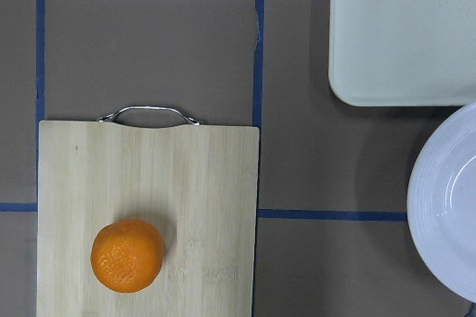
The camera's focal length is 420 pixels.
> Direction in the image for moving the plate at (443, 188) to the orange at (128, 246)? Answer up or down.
Down
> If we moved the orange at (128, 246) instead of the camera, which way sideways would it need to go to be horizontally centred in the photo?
Right
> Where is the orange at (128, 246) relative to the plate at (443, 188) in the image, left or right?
Left
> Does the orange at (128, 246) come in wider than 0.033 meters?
Yes
